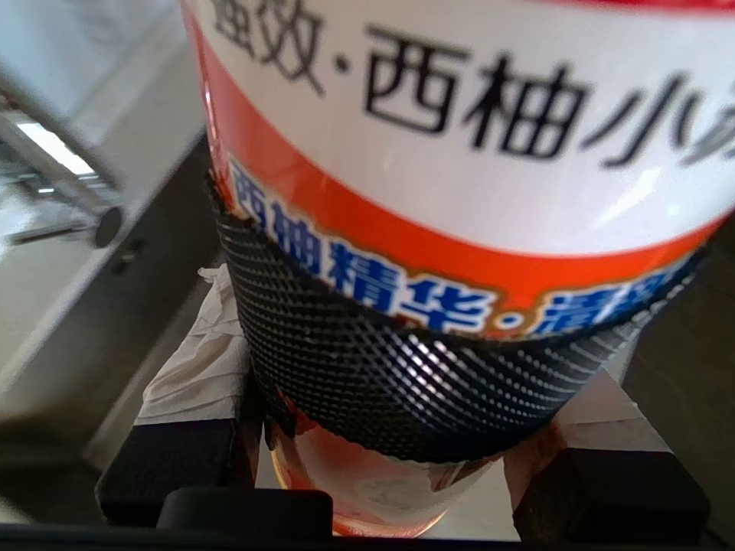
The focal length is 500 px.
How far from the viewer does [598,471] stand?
8.2 cm

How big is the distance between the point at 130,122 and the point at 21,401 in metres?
0.33

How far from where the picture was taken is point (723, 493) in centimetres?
116.1

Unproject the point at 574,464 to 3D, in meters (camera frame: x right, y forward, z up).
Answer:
(0.034, 0.083, -0.031)

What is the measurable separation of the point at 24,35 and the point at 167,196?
201 millimetres

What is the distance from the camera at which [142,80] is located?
57.1cm

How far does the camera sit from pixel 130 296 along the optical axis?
1.907 feet

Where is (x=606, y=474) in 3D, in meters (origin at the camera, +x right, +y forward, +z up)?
(0.038, 0.081, -0.032)

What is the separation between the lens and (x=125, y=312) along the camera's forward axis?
0.58 metres

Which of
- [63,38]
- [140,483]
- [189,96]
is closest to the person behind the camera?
[140,483]

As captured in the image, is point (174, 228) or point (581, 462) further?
point (174, 228)

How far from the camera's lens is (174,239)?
0.61 metres

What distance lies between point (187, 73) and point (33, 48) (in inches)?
6.84

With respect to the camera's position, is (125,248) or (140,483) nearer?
(140,483)

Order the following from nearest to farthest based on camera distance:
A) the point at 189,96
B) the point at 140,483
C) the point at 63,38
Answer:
the point at 140,483 → the point at 63,38 → the point at 189,96

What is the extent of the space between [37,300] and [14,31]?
10.03 inches

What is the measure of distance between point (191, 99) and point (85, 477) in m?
0.48

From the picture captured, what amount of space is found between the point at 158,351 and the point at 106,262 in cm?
19.4

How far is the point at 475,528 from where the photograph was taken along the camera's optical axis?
1.469 feet

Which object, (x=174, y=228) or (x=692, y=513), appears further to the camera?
(x=174, y=228)

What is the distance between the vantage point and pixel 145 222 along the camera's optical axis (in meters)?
0.55

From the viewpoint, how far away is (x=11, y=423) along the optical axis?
0.49 m

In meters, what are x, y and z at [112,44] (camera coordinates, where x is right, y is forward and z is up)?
(-0.281, 0.523, 0.255)
